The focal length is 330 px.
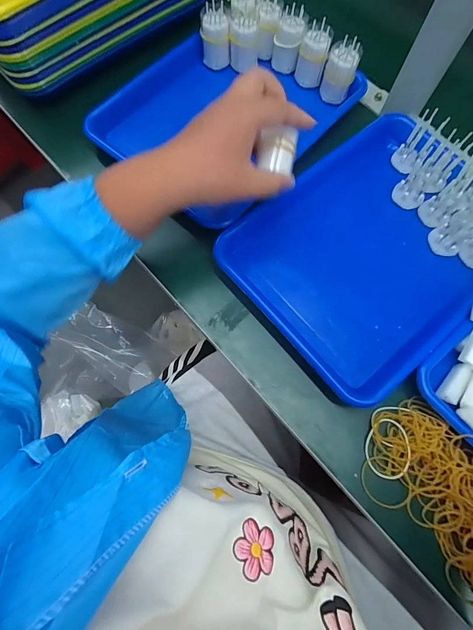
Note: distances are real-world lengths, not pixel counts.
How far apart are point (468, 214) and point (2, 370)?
0.489m

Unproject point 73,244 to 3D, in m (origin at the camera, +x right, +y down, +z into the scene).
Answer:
(-0.136, -0.059, 0.274)

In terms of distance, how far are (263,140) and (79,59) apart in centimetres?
33.5

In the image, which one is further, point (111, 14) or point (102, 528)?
point (111, 14)

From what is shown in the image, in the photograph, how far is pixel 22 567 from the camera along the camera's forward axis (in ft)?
0.454

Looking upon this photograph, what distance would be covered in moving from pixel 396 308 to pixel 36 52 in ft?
1.801

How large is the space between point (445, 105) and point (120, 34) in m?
1.224

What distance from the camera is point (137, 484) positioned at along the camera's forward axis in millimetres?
201

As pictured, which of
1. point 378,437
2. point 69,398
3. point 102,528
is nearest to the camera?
point 102,528

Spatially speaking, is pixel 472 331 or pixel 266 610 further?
pixel 472 331

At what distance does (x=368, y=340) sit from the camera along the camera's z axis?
0.374 meters

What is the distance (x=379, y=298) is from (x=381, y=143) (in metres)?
0.213

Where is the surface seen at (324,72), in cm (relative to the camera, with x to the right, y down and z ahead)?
(12.1, -33.4, 45.0)

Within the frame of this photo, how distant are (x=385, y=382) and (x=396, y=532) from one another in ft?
0.462

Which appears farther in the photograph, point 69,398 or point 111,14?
point 69,398

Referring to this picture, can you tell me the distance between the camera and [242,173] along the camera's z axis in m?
0.305

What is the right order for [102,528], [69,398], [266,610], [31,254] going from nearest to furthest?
[102,528], [266,610], [31,254], [69,398]

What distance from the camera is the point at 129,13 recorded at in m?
0.463

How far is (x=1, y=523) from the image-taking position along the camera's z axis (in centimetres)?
14.7

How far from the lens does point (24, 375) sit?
0.251 meters

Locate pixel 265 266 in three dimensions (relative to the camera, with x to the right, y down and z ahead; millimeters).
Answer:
(35, -59, 402)

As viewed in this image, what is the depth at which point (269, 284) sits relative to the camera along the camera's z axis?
0.396 meters

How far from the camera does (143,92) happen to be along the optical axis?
0.454 m
